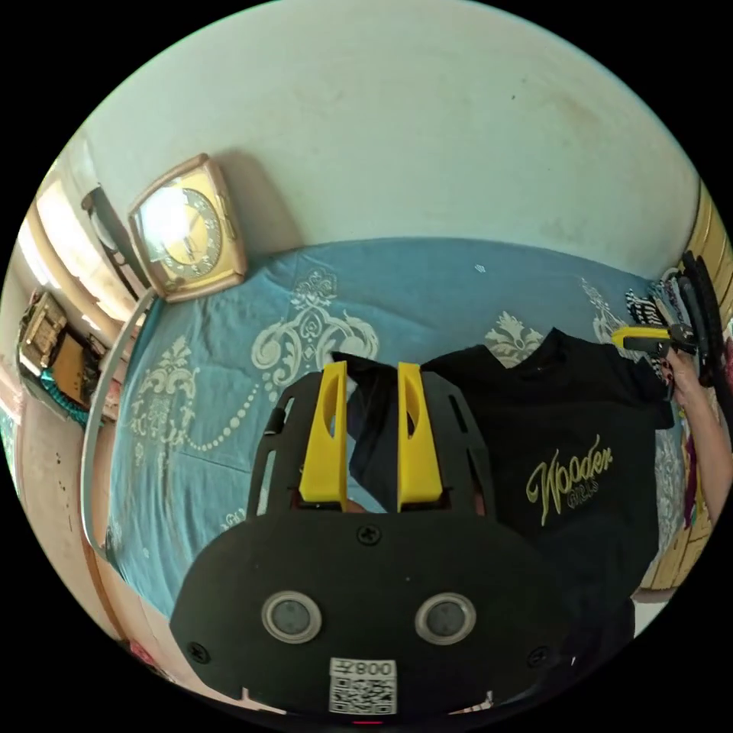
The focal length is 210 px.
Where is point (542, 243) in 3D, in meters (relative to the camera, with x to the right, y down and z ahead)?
(0.550, -0.410, 0.478)

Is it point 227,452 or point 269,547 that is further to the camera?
point 227,452

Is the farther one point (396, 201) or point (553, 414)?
point (396, 201)

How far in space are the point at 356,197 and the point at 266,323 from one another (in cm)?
36.9

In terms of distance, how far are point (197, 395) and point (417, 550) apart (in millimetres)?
479

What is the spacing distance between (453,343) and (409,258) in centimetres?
24.9

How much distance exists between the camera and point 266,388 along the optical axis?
0.35 m

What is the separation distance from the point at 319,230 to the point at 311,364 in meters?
0.39

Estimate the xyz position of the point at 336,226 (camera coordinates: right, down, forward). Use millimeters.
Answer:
(-91, -382, 485)

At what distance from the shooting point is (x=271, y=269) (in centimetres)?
49.2

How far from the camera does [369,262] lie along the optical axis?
463mm

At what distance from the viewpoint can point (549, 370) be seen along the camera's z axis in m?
0.30

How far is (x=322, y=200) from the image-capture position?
41.9 cm

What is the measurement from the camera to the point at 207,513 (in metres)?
0.25

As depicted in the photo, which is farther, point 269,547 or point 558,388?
point 558,388

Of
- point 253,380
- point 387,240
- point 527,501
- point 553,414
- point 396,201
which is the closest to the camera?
point 527,501

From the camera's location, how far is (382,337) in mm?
369

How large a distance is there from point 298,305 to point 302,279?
3.26 inches

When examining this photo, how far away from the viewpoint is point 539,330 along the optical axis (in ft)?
1.15

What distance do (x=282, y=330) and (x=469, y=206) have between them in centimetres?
55.5

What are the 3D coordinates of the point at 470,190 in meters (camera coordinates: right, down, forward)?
(0.250, -0.453, 0.385)

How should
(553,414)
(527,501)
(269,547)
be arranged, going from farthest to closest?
(553,414) → (527,501) → (269,547)

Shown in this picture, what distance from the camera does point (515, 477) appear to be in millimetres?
239
